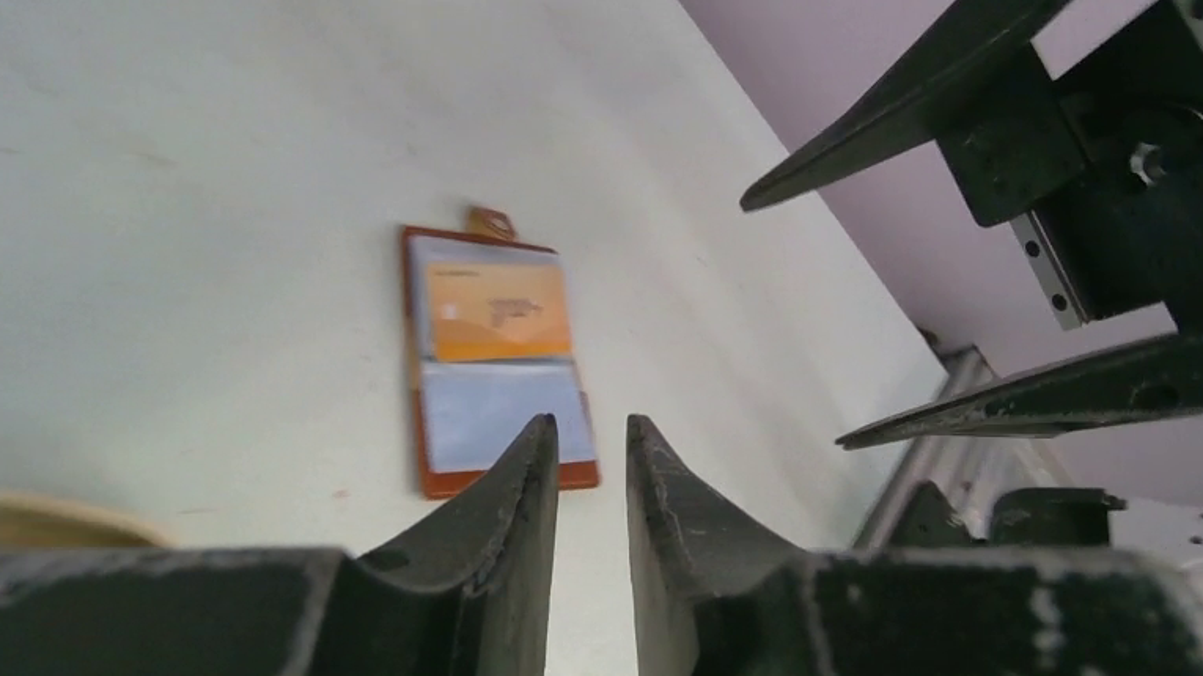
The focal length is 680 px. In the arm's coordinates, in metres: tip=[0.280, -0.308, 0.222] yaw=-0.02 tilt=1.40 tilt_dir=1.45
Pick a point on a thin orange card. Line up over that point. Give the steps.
Thin orange card: at (499, 302)
Going straight down, the gripper lands at: (361, 573)
Gap right in the image ≈ 0.047 m
Gap up in the image ≈ 0.148 m
Image right, in the arm's axes = (cos(yaw), sin(yaw)) = (cos(-0.02), sin(-0.02)) = (1.000, -0.020)
Image up, in the arm's axes = (-sin(yaw), cos(yaw)) = (0.020, 1.000)
Move = gap right × image right + gap up × image up = 0.047 × (1.000, -0.020) + 0.148 × (0.020, 1.000) = (0.050, 0.147) m
Goal = tip + move = (0.280, -0.308) + (0.050, 0.147) = (0.330, -0.161) m
Distance to move = √(0.050² + 0.147²) = 0.155 m
Lined up before the move (within 0.02 m)? 0.155 ≥ 0.02, so no
